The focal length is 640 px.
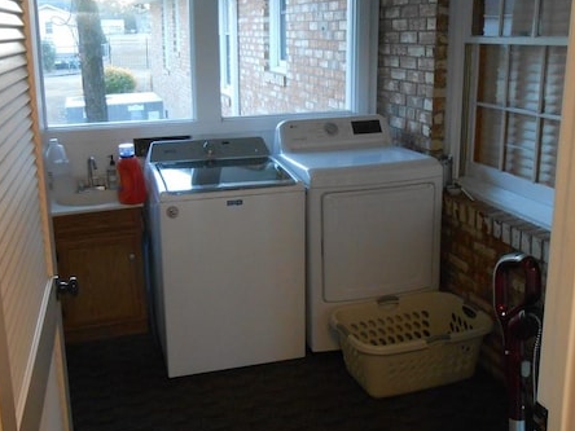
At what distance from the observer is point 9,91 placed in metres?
1.18

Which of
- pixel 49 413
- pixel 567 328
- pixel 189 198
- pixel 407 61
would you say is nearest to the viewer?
pixel 567 328

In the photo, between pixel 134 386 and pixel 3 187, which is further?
pixel 134 386

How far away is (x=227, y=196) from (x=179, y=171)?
415 mm

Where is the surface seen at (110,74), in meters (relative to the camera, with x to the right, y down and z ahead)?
(-0.97, -0.78, 3.43)

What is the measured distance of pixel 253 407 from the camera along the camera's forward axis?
9.21 ft

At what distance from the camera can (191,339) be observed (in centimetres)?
298

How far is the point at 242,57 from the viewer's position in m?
4.41

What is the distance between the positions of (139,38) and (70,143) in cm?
68

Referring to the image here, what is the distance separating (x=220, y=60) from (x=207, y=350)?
1615 mm

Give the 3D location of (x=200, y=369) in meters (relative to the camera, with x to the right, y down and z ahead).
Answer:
(-0.41, 0.72, 3.04)

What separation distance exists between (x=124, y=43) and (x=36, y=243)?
223 centimetres

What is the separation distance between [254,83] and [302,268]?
196 cm

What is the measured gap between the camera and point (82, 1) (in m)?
3.27

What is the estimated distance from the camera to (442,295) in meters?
3.19

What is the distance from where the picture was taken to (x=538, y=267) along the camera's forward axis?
5.73 feet

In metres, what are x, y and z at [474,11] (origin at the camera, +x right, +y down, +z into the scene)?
(0.92, -1.01, 3.15)

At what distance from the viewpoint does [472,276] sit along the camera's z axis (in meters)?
3.14

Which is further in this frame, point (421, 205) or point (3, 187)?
point (421, 205)

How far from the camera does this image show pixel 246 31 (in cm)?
459

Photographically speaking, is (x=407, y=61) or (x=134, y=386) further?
(x=407, y=61)

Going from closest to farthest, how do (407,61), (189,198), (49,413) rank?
(49,413) < (189,198) < (407,61)

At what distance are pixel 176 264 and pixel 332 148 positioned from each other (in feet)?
3.71
